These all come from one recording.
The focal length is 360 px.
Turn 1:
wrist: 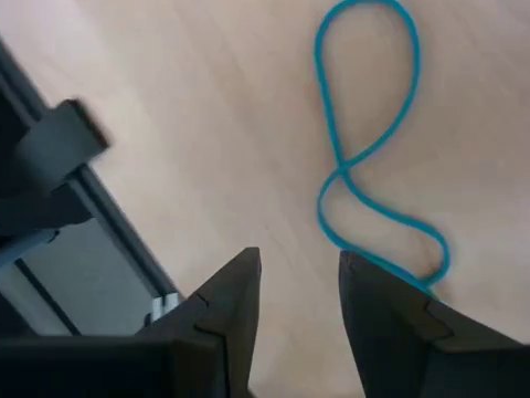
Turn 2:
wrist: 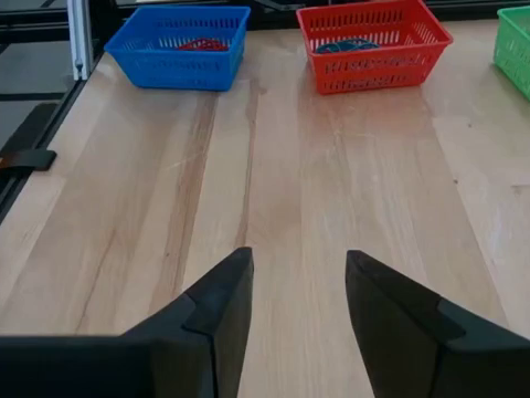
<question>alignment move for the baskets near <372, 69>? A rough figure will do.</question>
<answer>Adjust 10 centimetres to the right and 5 centimetres up.</answer>
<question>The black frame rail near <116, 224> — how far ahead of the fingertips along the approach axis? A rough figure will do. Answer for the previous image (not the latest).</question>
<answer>Roughly 6 centimetres ahead of the tips.</answer>
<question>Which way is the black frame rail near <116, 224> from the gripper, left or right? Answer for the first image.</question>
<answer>I'm going with left.</answer>
